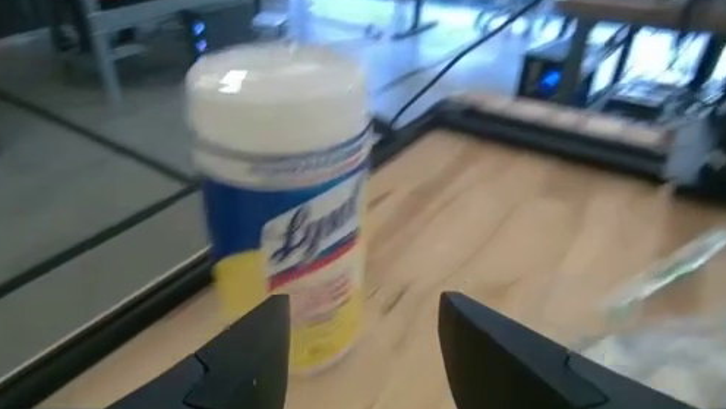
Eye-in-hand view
Between the yellow canister seen at (x=280, y=219) and point (x=246, y=378), the object deeper in the scene is the yellow canister seen at (x=280, y=219).
Of the two, point (x=537, y=93) and point (x=13, y=260), the one nearest the camera is point (x=13, y=260).
The range from the camera to point (x=472, y=402) is 8.9 cm.
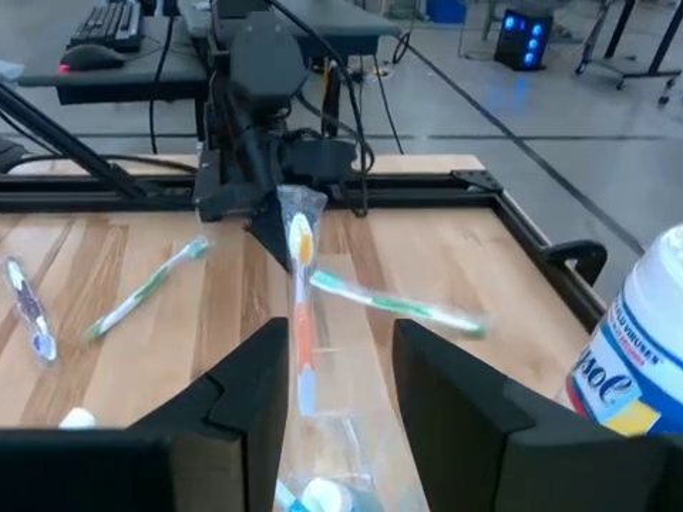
Between point (x=87, y=100) and point (x=532, y=131), the object deeper in the scene is point (x=532, y=131).
Of the two, point (x=679, y=101) and point (x=638, y=23), the one nearest the camera is point (x=679, y=101).
The range from the camera to point (x=475, y=391) is 7.2 cm.
